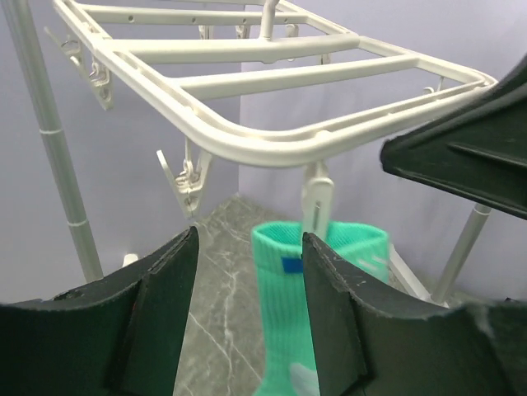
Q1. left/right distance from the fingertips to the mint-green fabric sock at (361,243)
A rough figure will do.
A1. 6 cm to the right.

